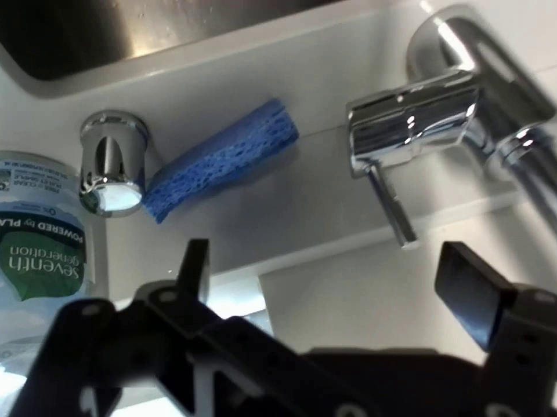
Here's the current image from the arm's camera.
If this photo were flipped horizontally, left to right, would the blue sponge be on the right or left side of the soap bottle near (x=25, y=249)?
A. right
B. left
B
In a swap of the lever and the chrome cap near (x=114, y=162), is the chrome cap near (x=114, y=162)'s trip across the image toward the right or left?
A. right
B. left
A
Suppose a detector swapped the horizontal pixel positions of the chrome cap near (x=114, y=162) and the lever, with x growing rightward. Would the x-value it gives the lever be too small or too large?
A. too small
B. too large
A
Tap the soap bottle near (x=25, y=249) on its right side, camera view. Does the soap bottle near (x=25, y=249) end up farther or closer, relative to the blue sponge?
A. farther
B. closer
A
